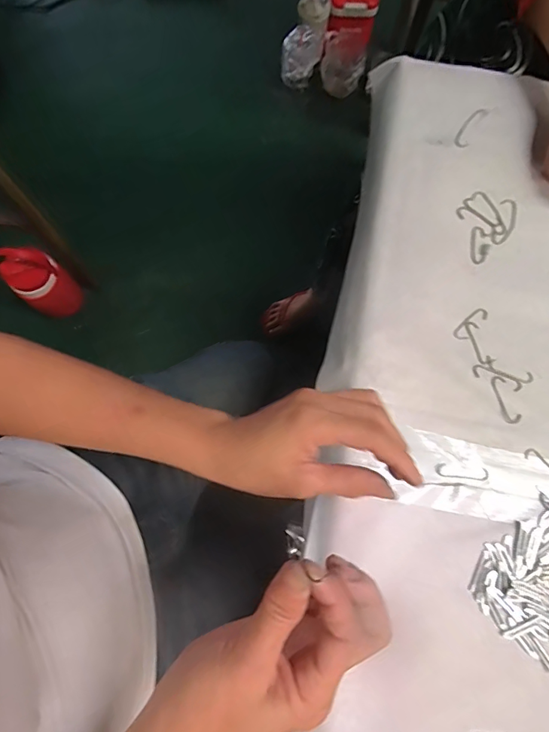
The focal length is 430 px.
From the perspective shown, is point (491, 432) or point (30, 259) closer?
point (491, 432)

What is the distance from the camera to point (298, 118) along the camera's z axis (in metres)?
1.478

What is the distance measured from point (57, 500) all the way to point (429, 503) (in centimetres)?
31.1

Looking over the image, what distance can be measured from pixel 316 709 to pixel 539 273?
0.410 m

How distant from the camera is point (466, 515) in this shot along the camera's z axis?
364 millimetres

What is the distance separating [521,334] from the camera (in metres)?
0.404

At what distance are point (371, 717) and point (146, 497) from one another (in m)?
0.252

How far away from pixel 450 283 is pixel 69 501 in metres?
0.393

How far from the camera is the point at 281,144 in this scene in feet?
4.959

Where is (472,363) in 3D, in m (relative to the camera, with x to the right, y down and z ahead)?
(0.181, -0.002, 0.392)

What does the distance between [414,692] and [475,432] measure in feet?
0.702

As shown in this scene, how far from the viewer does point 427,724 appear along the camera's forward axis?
330mm

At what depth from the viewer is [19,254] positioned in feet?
3.272

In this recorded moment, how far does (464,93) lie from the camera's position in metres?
0.456

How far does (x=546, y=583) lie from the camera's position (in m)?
0.353

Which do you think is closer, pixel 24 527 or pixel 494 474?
pixel 24 527

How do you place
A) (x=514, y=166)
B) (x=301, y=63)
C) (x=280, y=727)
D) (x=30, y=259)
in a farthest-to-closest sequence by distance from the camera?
(x=301, y=63)
(x=30, y=259)
(x=514, y=166)
(x=280, y=727)

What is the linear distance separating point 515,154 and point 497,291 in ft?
0.502

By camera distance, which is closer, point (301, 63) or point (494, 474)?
point (494, 474)

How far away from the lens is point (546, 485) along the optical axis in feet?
1.225

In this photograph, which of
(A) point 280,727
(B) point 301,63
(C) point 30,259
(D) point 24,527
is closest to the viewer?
(A) point 280,727

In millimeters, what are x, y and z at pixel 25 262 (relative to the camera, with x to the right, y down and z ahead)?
(-588, -243, 1012)

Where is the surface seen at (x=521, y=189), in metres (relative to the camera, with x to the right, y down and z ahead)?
(0.252, -0.180, 0.437)
